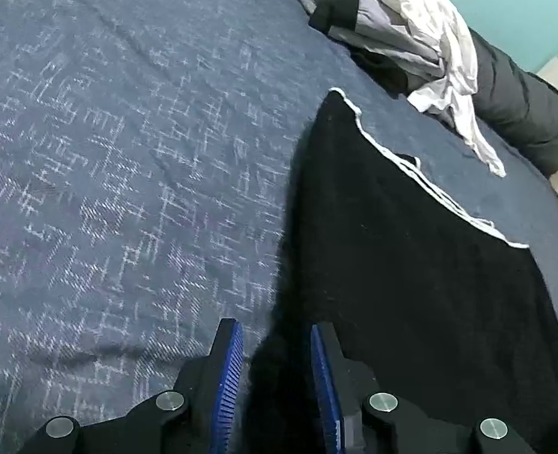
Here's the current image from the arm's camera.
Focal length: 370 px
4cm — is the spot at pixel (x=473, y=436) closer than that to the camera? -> no
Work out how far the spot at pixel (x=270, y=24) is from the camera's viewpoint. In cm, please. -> 43.3cm
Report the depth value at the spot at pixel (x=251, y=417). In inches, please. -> 6.1in
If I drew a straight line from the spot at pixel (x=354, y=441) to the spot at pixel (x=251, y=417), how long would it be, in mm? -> 100mm
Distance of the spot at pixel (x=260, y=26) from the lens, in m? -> 0.411m
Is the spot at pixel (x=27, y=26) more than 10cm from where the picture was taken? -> yes
